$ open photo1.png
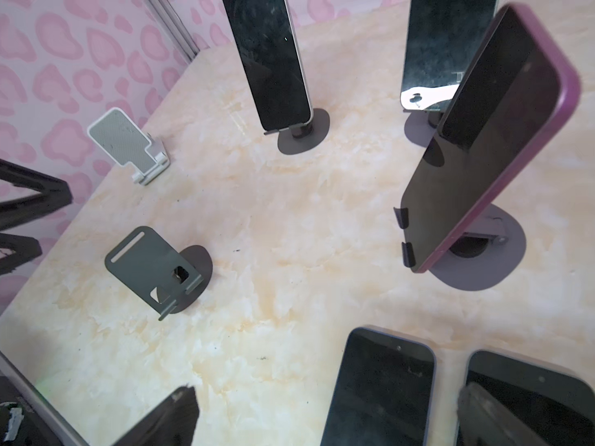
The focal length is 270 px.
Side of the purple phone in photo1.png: right.
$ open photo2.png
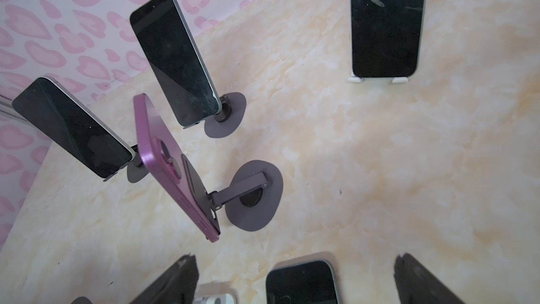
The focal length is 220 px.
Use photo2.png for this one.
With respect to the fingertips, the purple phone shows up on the left side of the frame.
